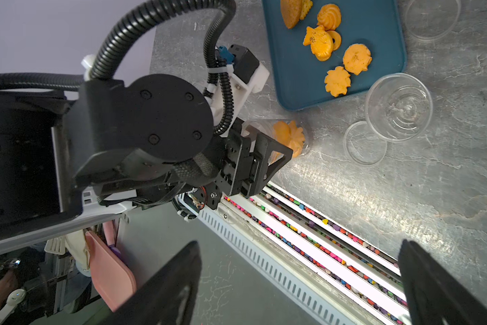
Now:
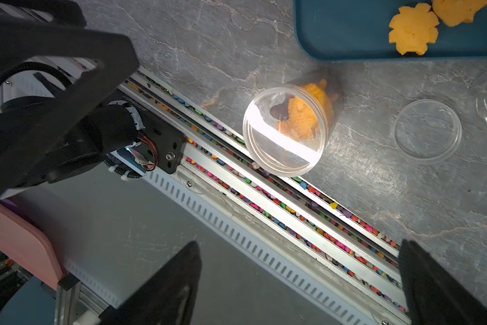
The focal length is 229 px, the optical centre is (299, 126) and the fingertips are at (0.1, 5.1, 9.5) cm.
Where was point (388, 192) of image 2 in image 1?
[355, 198]
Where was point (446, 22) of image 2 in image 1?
[354, 73]
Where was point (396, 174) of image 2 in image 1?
[357, 181]
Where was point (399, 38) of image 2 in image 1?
[331, 87]
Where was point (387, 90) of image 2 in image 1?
[336, 121]
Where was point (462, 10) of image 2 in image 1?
[359, 65]
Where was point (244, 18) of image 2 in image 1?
[252, 97]
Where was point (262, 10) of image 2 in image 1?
[261, 90]
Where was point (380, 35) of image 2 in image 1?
[321, 88]
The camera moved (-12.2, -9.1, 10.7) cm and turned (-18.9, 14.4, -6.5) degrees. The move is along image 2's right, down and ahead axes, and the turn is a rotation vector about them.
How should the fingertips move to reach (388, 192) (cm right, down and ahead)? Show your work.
Same point in image 1: (355, 198)
Lens distortion: small
With the camera's turn undone = (355, 198) rotated by (18.9, -14.4, 6.5) degrees = (291, 121)
Parallax in x = 291 - 388 = -97 px
Pixels from centre = 291 - 299 = -8 px
Depth = (focal length * move right - pixels from centre * move ahead) / parallax = (229 * (-12.2) - (-8) * 10.7) / (-97) = (-2793.8 - (-85.6)) / (-97) = -2708.2 / (-97) = 27.9 cm
Right of the camera ≈ 10.8 cm
Down from the camera ≈ 7.5 cm
From the fingertips = (right, down, depth) - fingertips = (10.8, 7.5, 27.9) - (0.1, 5.1, 9.5) = (10.7, 2.4, 18.4) cm
Is that point where the fingertips would close? no
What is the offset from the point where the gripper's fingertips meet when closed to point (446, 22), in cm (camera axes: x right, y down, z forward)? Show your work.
Same point in image 1: (354, 73)
Lens distortion: small
With the camera's turn undone = (354, 73) rotated by (18.9, -14.4, 6.5) degrees = (309, -9)
Parallax in x = 309 - 446 = -137 px
Pixels from centre = 309 - 299 = 10 px
Depth = (focal length * move right - pixels from centre * move ahead) / parallax = (229 * (-12.2) - 10 * 10.7) / (-137) = (-2793.8 - 107) / (-137) = -2900.8 / (-137) = 21.2 cm
Right of the camera ≈ 13.6 cm
Down from the camera ≈ -8.9 cm
From the fingertips = (right, down, depth) - fingertips = (13.6, -8.9, 21.2) - (0.1, 5.1, 9.5) = (13.5, -14.0, 11.7) cm
Is that point where the fingertips would close? no
